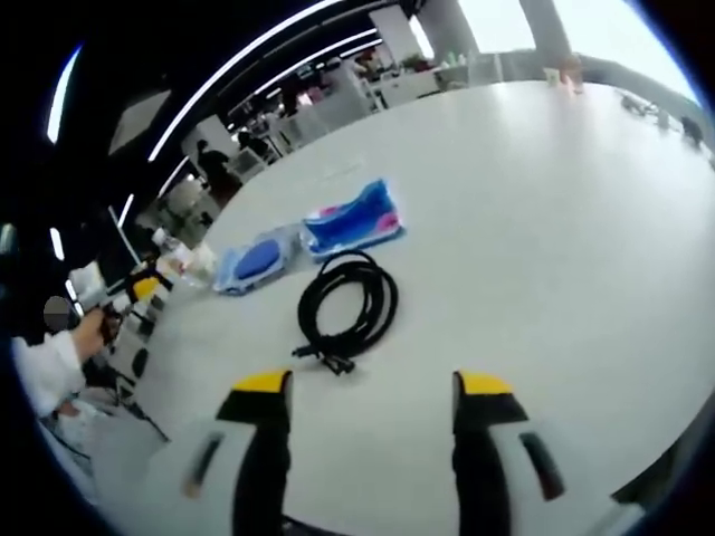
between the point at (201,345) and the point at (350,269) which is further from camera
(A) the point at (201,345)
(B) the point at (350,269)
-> (A)
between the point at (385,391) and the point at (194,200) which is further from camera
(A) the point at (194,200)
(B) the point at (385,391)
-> (A)
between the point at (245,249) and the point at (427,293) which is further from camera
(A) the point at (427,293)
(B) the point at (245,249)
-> (B)
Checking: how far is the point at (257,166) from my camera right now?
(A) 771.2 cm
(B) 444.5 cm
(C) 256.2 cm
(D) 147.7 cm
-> (C)
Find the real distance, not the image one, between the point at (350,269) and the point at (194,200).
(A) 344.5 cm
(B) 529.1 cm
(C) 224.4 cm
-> (B)
